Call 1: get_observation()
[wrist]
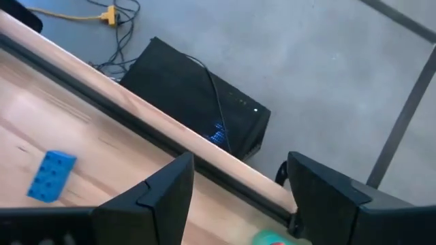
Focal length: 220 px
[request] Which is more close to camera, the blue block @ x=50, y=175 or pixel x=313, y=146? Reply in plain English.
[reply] The blue block @ x=50, y=175, it seems.
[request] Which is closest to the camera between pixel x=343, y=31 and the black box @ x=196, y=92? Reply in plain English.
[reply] the black box @ x=196, y=92
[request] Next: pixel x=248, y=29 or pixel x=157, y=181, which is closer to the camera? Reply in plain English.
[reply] Pretty sure it's pixel x=157, y=181.
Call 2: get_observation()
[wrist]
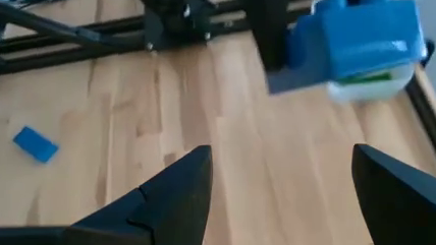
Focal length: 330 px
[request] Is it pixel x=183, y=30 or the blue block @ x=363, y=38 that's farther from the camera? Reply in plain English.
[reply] It would be pixel x=183, y=30.
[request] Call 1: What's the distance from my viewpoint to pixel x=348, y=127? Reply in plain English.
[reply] Close to 1.23 m.
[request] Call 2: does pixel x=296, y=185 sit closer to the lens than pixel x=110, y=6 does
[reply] yes
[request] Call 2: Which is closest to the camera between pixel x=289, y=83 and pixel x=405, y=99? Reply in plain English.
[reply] Looks like pixel x=289, y=83.
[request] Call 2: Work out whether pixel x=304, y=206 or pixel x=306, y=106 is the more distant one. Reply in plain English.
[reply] Pixel x=306, y=106 is the farther one.
